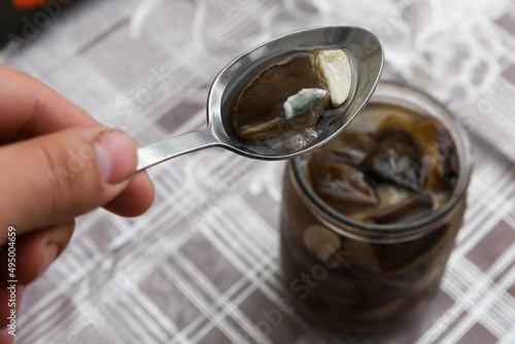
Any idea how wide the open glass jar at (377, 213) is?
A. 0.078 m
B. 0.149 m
A
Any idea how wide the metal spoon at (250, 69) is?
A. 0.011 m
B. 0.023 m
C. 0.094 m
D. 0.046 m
D
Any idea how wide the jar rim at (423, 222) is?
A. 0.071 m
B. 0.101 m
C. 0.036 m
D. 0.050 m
A
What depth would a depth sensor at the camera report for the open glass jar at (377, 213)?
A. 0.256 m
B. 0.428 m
B
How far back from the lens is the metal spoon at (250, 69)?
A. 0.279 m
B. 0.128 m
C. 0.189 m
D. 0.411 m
D
